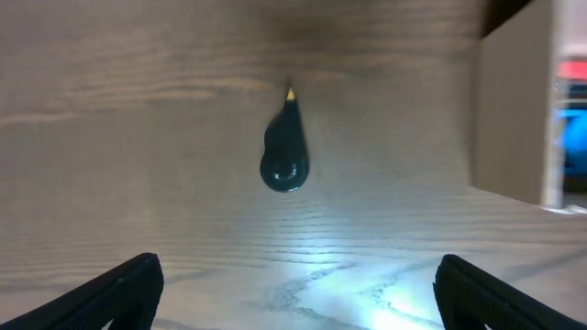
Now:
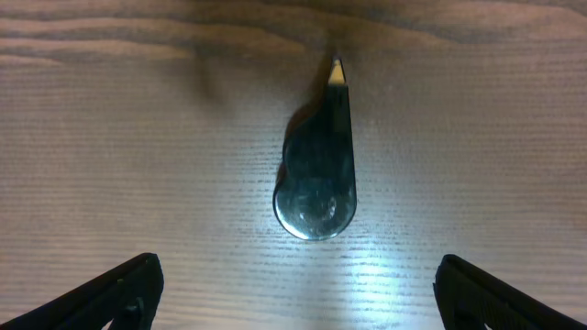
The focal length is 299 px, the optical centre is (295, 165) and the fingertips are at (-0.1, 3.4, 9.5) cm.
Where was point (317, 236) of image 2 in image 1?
[287, 188]
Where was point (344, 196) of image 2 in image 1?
[300, 162]
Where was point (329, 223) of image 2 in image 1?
[293, 179]
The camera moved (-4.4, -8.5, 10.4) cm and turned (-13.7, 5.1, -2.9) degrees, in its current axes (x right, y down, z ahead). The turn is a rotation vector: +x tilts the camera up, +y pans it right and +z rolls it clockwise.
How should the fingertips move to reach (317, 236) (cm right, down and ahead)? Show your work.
Match in image 1: (287, 188)
Lens distortion: small
Corrected for the turn = (287, 188) rotated by (13.7, -5.1, 2.9) degrees = (261, 115)
Shift in y = 115 − 236 = -121 px
Pixels from centre = 115 − 165 = -50 px
Depth = (focal length × move down − pixels from centre × move ahead) ÷ shift = (299 × (-8.5) − (-50) × 10.4) ÷ (-121) = (-2541.5 − (-520)) ÷ (-121) = -2021.5 ÷ (-121) = 16.7 cm
Right of the camera = (x − centre x) × depth ÷ focal length = (317 − 295) × 16.7 ÷ 299 = 1.2 cm
Down from the camera = (y − centre y) × depth ÷ focal length = (236 − 165) × 16.7 ÷ 299 = 4.0 cm
From the fingertips = (right, down, depth) − fingertips = (1.2, 4.0, 16.7) − (-0.1, 3.4, 9.5) = (1.3, 0.6, 7.2) cm
Between the fingers? no
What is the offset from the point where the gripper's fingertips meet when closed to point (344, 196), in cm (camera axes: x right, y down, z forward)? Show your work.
Match in image 1: (300, 162)
Lens distortion: small
Corrected for the turn = (300, 162) rotated by (13.7, -5.1, 2.9) degrees = (275, 88)
Shift in y = 88 − 196 = -108 px
Pixels from centre = 88 − 165 = -77 px
Depth = (focal length × move down − pixels from centre × move ahead) ÷ shift = (299 × (-8.5) − (-77) × 10.4) ÷ (-108) = (-2541.5 − (-800.8)) ÷ (-108) = -1740.7 ÷ (-108) = 16.1 cm
Right of the camera = (x − centre x) × depth ÷ focal length = (344 − 295) × 16.1 ÷ 299 = 2.6 cm
Down from the camera = (y − centre y) × depth ÷ focal length = (196 − 165) × 16.1 ÷ 299 = 1.7 cm
From the fingertips = (right, down, depth) − fingertips = (2.6, 1.7, 16.1) − (-0.1, 3.4, 9.5) = (2.7, -1.7, 6.6) cm
Between the fingers? no
